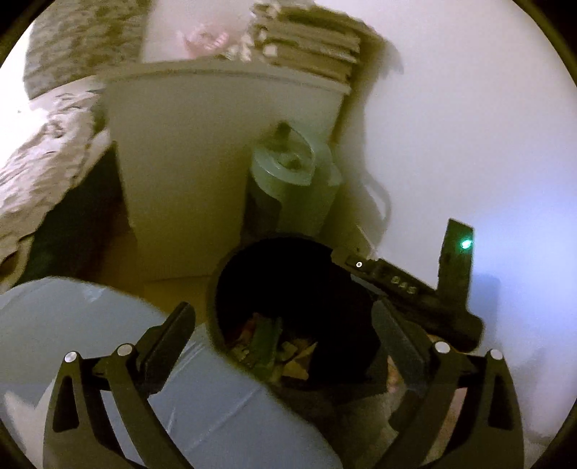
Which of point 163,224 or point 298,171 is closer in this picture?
point 298,171

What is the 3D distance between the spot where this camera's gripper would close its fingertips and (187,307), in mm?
58

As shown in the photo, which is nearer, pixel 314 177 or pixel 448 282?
pixel 448 282

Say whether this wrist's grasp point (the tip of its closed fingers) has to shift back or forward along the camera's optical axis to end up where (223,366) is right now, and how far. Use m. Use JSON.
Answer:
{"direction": "forward", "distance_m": 0.036}

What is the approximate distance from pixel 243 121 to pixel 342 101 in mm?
293

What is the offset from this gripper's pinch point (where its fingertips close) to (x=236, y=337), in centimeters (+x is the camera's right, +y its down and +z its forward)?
(-10.7, 17.9, 33.1)

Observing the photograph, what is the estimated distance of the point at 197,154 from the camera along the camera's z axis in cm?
47.4

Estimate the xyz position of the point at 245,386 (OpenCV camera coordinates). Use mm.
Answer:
(-32, 123, 158)

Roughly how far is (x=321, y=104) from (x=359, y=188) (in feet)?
0.767

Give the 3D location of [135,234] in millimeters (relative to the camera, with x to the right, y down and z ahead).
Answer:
(-460, -23, 584)

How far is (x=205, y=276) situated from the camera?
2.758 feet

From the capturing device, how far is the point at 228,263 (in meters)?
0.313

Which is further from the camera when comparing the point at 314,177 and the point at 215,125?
the point at 215,125

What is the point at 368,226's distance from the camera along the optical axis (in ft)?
1.644

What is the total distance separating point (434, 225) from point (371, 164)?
210 mm

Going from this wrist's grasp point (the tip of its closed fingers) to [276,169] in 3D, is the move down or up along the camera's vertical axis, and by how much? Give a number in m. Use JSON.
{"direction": "up", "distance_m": 0.167}

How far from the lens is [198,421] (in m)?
0.126

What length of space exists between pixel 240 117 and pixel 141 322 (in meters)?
0.448

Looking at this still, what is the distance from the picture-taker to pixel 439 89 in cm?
26.3

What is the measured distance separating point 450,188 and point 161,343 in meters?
0.426

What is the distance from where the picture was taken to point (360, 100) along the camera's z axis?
0.460 m

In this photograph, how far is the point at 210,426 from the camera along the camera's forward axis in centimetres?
12.6

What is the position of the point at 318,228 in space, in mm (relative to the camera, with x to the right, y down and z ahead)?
(79, -31, 505)

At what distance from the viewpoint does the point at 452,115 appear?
25.8 cm

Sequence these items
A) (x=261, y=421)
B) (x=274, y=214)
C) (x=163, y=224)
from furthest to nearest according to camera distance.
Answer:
(x=163, y=224), (x=274, y=214), (x=261, y=421)

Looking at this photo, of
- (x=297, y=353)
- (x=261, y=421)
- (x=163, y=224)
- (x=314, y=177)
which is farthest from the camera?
(x=163, y=224)

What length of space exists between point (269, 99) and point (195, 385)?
52.2cm
